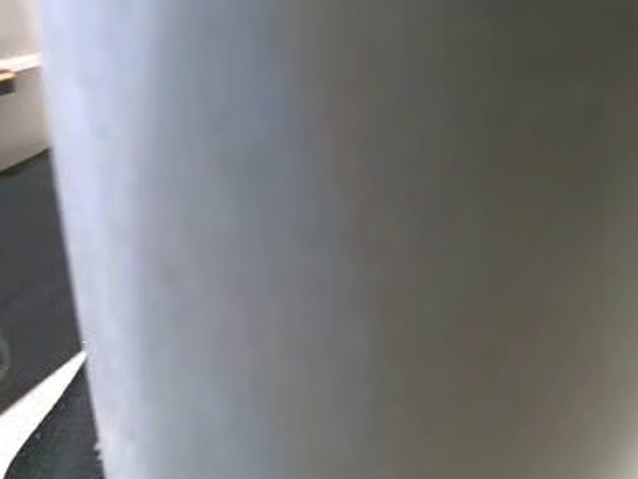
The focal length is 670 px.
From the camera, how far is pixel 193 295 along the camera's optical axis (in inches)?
2.13

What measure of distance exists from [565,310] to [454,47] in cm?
2.1

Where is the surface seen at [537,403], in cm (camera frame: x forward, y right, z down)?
(5.5, 1.7, 1.3)

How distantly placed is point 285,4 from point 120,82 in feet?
0.048

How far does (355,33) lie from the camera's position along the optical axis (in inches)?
1.80

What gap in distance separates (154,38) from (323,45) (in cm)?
1.2

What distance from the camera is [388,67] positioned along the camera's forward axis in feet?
0.151

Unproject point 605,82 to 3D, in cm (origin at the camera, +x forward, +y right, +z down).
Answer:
(4.7, 1.9, -1.1)

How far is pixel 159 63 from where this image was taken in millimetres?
49

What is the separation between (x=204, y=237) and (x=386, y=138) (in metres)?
0.016

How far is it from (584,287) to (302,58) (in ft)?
0.086

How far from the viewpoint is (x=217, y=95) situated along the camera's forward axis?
0.157 ft

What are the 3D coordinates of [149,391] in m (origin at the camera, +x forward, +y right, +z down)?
(0.060, -0.015, 0.014)

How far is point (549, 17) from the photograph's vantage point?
1.80 inches

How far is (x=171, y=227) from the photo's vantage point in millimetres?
53

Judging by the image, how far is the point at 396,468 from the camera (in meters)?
0.057

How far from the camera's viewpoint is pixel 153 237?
0.054 meters

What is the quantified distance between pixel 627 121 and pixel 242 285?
30 mm
